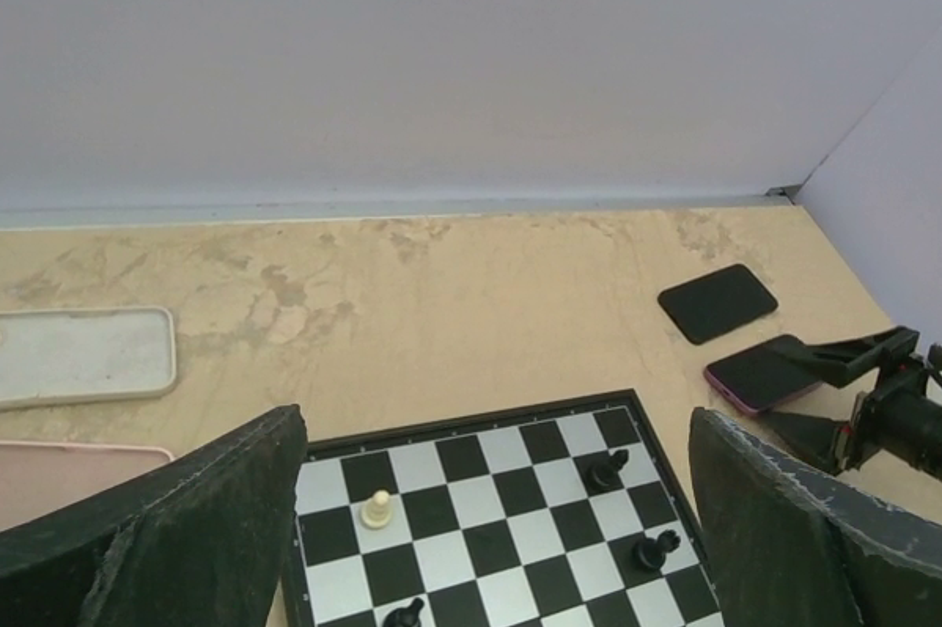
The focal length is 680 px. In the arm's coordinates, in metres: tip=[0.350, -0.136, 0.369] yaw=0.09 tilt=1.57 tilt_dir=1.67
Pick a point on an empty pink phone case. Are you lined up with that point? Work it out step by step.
Empty pink phone case: at (5, 495)
Going straight down, the gripper lands: below the image
Error right in the image ~ -0.220 m
Error up in the image ~ 0.110 m
Image right, in the arm's axes = (cos(yaw), sin(yaw)) = (cos(0.09), sin(0.09)) = (0.996, 0.090)
Image up, in the arm's axes = (-sin(yaw), cos(yaw)) = (-0.090, 0.996)
Move = error right * image right + error up * image up = -0.220 * (0.996, 0.090) + 0.110 * (-0.090, 0.996) = (-0.229, 0.090) m
New position = tip + move = (0.350, -0.136) + (-0.229, 0.090) = (0.121, -0.046) m
Length of the move = sqrt((-0.229)**2 + 0.090**2) = 0.246 m
Lined up (within 0.02 m)? 0.246 >= 0.02, so no
